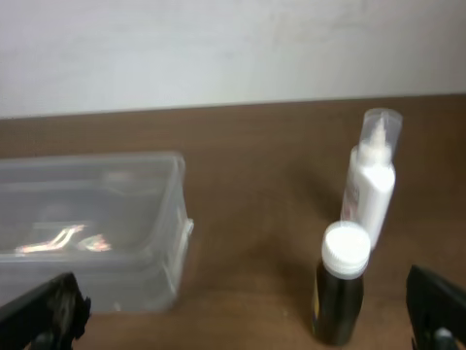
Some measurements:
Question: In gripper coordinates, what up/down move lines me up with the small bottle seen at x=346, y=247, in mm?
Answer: down: 56 mm

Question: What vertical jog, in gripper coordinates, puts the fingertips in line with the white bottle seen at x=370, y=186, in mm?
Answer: down: 53 mm

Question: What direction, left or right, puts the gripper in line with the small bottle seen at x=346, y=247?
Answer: right

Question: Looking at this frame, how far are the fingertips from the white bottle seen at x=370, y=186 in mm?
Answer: roughly 220 mm

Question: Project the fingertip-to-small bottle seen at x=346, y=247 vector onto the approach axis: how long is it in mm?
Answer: roughly 94 mm

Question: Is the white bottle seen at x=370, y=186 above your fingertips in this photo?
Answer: yes

